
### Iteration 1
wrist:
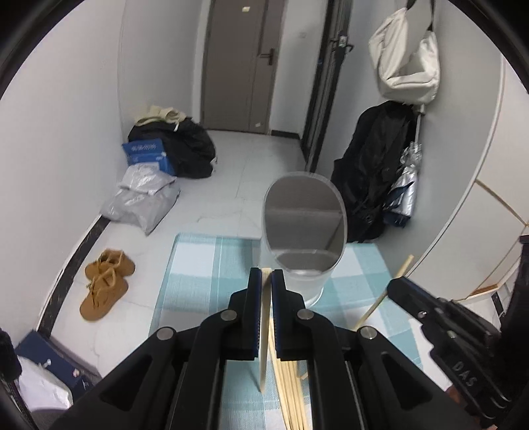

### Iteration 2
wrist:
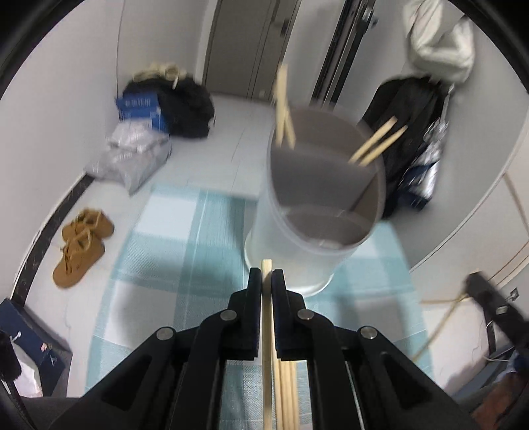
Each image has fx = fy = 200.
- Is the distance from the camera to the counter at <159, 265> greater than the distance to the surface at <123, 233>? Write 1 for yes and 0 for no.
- 0
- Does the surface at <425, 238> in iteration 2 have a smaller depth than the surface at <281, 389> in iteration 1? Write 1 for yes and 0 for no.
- 0
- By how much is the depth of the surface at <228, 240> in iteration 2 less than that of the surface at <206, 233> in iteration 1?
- 725 mm.
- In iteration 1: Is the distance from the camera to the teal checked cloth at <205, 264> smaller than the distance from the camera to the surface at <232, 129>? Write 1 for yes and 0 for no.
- 1
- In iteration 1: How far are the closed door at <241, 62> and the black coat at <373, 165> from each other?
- 2207 mm.
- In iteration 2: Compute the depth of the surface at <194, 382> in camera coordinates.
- 46 mm.
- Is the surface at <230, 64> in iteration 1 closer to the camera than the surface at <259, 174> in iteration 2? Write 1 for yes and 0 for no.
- 0
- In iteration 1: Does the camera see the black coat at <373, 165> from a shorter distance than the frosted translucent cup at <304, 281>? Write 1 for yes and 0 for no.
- 0
